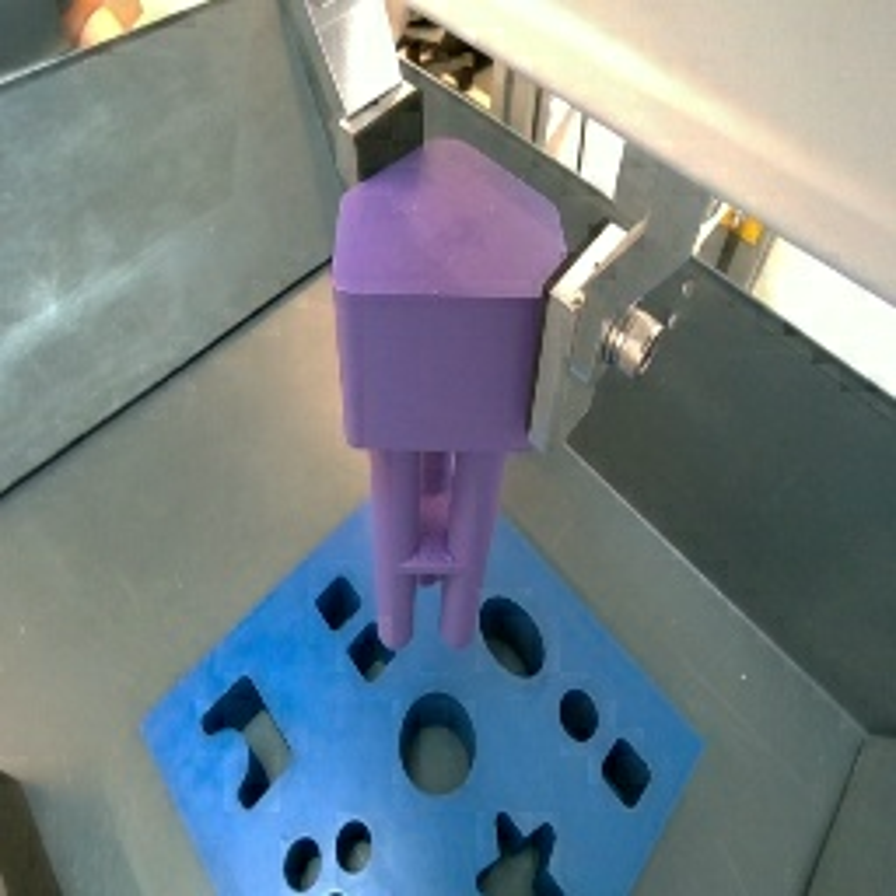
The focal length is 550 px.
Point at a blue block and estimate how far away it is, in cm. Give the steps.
Pixel: (575, 754)
Edge pixels: (162, 701), (666, 701)
Size in the image = 666 - 162 = 504 px
Physical size ≈ 29.0 cm
Distance from the camera = focal length * physical size / size in the image = 550 * 29.0 / 504 = 31.6 cm
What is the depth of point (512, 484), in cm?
44.8
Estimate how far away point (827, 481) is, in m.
0.32
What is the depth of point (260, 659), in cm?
32.2
